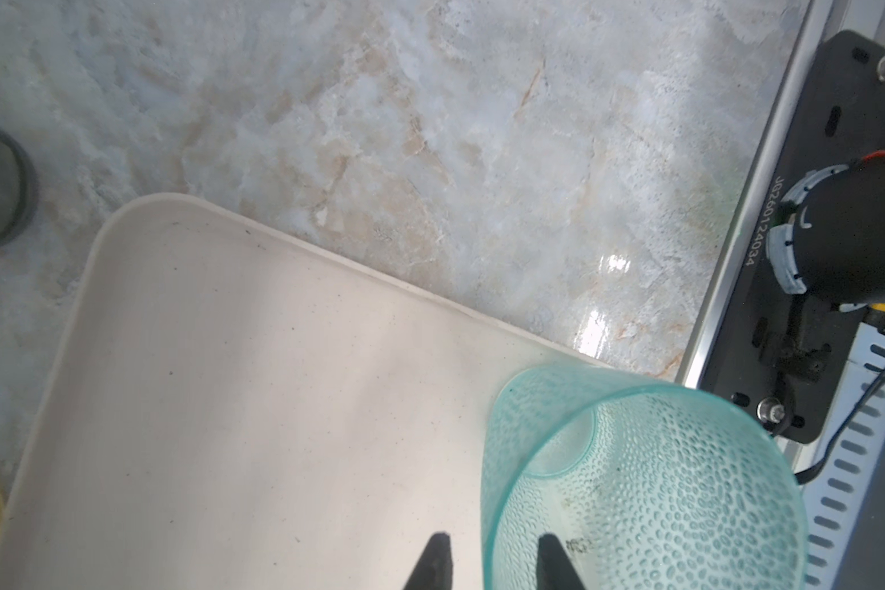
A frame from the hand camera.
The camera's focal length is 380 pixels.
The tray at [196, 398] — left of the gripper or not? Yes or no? Yes.
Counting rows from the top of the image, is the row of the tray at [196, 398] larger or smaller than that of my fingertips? Smaller.
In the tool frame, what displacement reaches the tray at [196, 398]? Left 14.4 centimeters; down 2.1 centimeters; forward 9.3 centimeters.
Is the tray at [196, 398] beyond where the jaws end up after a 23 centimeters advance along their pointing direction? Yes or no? No.
